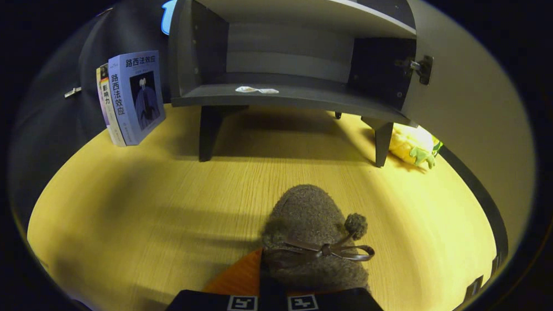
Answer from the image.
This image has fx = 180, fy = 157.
* **closer to camera (the grey shoe cabinet at <298, 97> vs the yellow plush toy at <415, 145>):** grey shoe cabinet
* **straight-line distance the point at <268, 295> to the small white scrap at <243, 89> (mm):** 259
* **camera-to-small white scrap at <243, 89> distance (mm):** 239
* **farthest of the point at <236, 153> and the point at <365, 114>:** point at <236, 153>
* **the point at <183, 147> range from camera (mm):** 334
